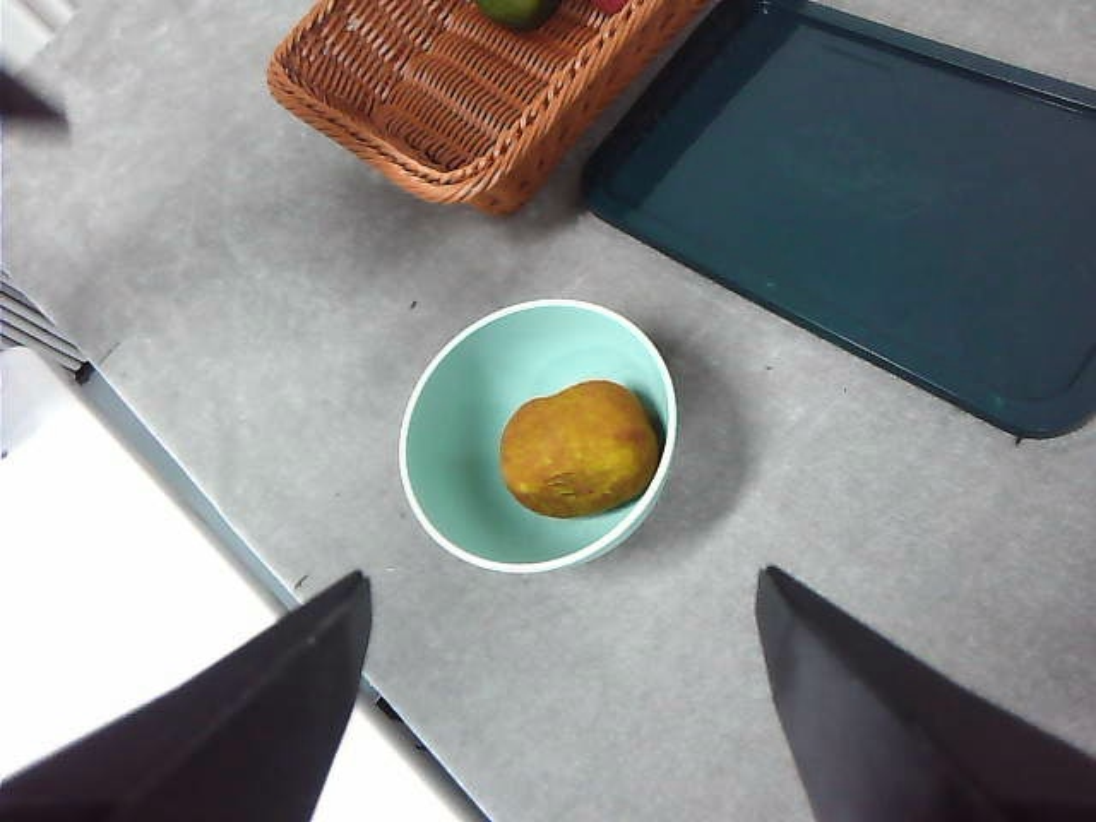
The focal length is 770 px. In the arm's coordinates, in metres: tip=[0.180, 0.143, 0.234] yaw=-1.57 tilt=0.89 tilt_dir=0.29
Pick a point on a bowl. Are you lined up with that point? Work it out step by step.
Bowl: at (531, 350)
Where the gripper would land if it went straight down: (738, 721)
Gap right in the picture ≈ -0.077 m
Gap up in the picture ≈ 0.161 m
Picture right, in the arm's axes = (cos(yaw), sin(yaw)) = (cos(-1.57), sin(-1.57)) = (0.001, -1.000)
Picture up, in the arm's axes = (-sin(yaw), cos(yaw)) = (1.000, 0.001)
Move = gap right · picture right + gap up · picture up = -0.077 · (0.001, -1.000) + 0.161 · (1.000, 0.001) = (0.161, 0.077) m
New position = tip + move = (0.180, 0.143) + (0.161, 0.077) = (0.341, 0.220) m
Distance to move = √(0.161² + 0.077²) = 0.178 m
Lined up (within 0.02 m)? 0.178 ≥ 0.02, so no
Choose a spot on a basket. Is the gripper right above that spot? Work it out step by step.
Basket: at (466, 107)
Where the gripper would land if it went straight down: (738, 721)
Gap right in the picture ≈ -0.124 m
Gap up in the picture ≈ 0.337 m
Picture right, in the arm's axes = (cos(yaw), sin(yaw)) = (cos(-1.57), sin(-1.57)) = (0.001, -1.000)
Picture up, in the arm's axes = (-sin(yaw), cos(yaw)) = (1.000, 0.001)
Move = gap right · picture right + gap up · picture up = -0.124 · (0.001, -1.000) + 0.337 · (1.000, 0.001) = (0.337, 0.124) m
New position = tip + move = (0.180, 0.143) + (0.337, 0.124) = (0.517, 0.267) m
Distance to move = √(0.337² + 0.124²) = 0.359 m
Lined up (within 0.02 m)? 0.359 ≥ 0.02, so no
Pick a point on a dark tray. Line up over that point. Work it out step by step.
Dark tray: at (884, 184)
Where the gripper would land if it went straight down: (738, 721)
Gap right in the picture ≈ 0.091 m
Gap up in the picture ≈ 0.235 m
Picture right, in the arm's axes = (cos(yaw), sin(yaw)) = (cos(-1.57), sin(-1.57)) = (0.001, -1.000)
Picture up, in the arm's axes = (-sin(yaw), cos(yaw)) = (1.000, 0.001)
Move = gap right · picture right + gap up · picture up = 0.091 · (0.001, -1.000) + 0.235 · (1.000, 0.001) = (0.235, -0.091) m
New position = tip + move = (0.180, 0.143) + (0.235, -0.091) = (0.415, 0.052) m
Distance to move = √(0.235² + (-0.091)²) = 0.252 m
Lined up before moving (within 0.02 m)? 0.252 ≥ 0.02, so no
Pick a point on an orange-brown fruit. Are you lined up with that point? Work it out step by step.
Orange-brown fruit: at (579, 446)
Where the gripper would land if it went straight down: (738, 721)
Gap right in the picture ≈ -0.049 m
Gap up in the picture ≈ 0.101 m
Picture right, in the arm's axes = (cos(yaw), sin(yaw)) = (cos(-1.57), sin(-1.57)) = (0.001, -1.000)
Picture up, in the arm's axes = (-sin(yaw), cos(yaw)) = (1.000, 0.001)
Move = gap right · picture right + gap up · picture up = -0.049 · (0.001, -1.000) + 0.101 · (1.000, 0.001) = (0.101, 0.049) m
New position = tip + move = (0.180, 0.143) + (0.101, 0.049) = (0.281, 0.192) m
Distance to move = √(0.101² + 0.049²) = 0.112 m
Lined up (within 0.02 m)? 0.112 ≥ 0.02, so no
